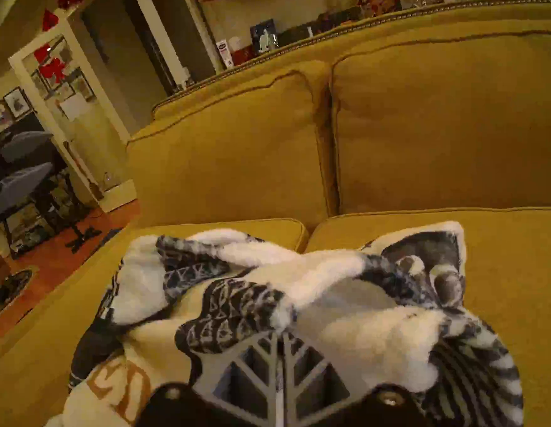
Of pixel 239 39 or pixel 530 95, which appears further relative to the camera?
pixel 239 39

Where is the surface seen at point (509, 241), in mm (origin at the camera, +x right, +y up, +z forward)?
(295, -30, 350)

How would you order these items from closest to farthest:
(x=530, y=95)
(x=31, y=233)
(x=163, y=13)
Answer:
(x=530, y=95) → (x=163, y=13) → (x=31, y=233)

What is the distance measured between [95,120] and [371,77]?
11.955ft

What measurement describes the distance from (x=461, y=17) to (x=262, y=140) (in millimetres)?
475

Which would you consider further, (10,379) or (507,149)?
(10,379)

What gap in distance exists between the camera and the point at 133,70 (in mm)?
3447

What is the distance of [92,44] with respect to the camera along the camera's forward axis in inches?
119.86

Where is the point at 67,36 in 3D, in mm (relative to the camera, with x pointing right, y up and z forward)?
(-2101, 1834, 2829)

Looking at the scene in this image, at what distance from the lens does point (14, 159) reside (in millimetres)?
388

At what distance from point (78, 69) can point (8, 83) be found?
1.66m

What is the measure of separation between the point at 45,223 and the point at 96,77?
2217mm

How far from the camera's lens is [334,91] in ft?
1.90

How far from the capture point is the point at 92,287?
2.044 ft

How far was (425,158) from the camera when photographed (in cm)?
47.5

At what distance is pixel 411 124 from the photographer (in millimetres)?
484

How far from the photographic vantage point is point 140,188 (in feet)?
2.90
